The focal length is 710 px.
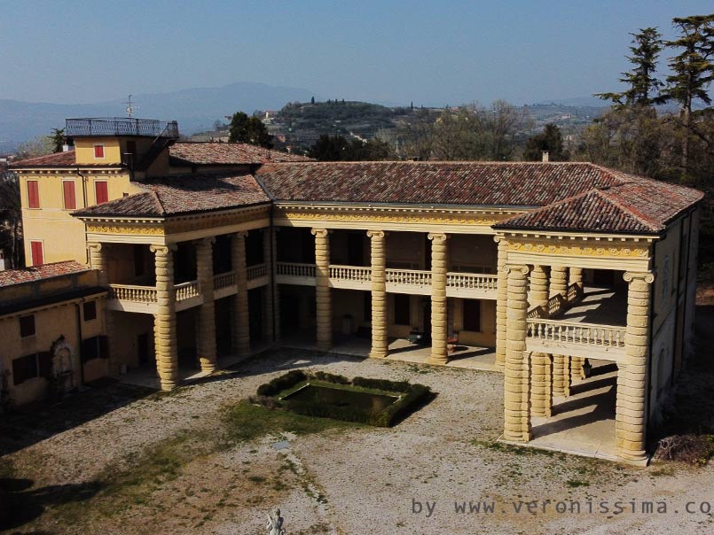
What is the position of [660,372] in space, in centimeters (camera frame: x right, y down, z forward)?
(1242, 430, 2901)

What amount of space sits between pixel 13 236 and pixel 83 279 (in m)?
38.0

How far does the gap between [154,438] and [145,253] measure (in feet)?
41.1

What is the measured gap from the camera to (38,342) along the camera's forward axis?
3079 cm

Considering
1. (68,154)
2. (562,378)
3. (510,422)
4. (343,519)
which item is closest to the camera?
(343,519)

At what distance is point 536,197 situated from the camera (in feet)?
109

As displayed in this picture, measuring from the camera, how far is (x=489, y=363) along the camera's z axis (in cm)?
3641

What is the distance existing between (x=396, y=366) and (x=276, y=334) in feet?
27.0

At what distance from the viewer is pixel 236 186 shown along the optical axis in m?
39.3

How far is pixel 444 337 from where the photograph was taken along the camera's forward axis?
36.6m

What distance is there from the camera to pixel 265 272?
40.0 meters

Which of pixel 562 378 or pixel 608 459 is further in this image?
pixel 562 378

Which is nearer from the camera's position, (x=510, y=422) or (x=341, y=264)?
(x=510, y=422)

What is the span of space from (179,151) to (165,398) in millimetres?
15743

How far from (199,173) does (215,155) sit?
2919 mm

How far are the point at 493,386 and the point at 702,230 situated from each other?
29322mm

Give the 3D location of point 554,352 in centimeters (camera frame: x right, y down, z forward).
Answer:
(690, 295, 2475)

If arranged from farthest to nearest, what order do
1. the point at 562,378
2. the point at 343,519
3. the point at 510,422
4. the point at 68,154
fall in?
the point at 68,154 > the point at 562,378 > the point at 510,422 > the point at 343,519

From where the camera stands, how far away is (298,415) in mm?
29634

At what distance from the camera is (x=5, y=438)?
27377 millimetres

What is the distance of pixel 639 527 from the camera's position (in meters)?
19.9

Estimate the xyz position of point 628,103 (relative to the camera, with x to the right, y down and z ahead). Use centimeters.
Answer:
(2661, -1613, 6950)
